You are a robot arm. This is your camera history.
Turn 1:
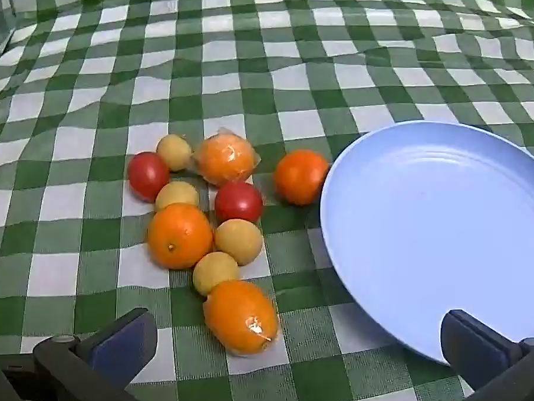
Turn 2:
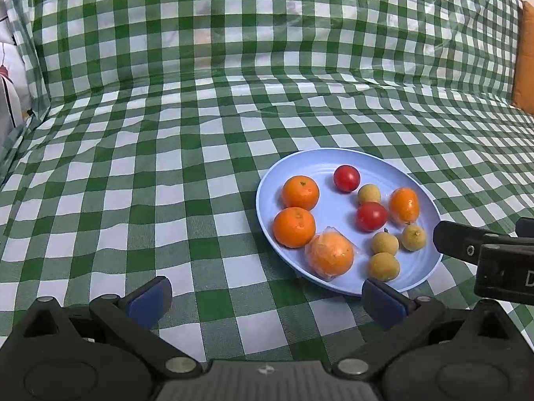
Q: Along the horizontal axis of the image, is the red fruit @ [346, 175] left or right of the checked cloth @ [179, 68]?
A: right
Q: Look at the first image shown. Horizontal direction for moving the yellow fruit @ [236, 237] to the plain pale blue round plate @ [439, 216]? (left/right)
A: right
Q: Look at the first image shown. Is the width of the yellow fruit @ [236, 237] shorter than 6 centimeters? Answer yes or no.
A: yes
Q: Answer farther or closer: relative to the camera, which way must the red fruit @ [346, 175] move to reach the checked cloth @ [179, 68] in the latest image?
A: farther
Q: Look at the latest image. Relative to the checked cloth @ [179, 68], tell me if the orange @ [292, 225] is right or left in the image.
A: right
